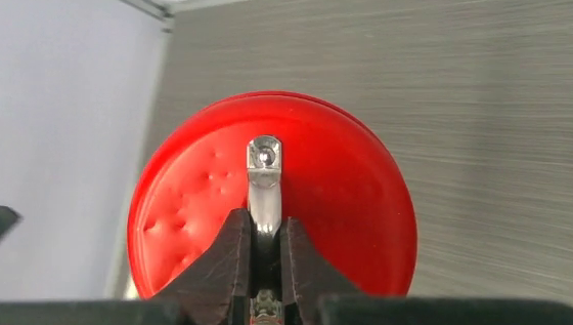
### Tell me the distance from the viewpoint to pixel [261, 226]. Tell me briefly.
Pixel [261, 226] sits 0.13 metres from the camera.

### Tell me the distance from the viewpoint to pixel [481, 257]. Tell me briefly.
Pixel [481, 257] sits 0.42 metres from the camera.

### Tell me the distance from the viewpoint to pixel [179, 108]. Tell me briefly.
Pixel [179, 108] sits 0.75 metres from the camera.

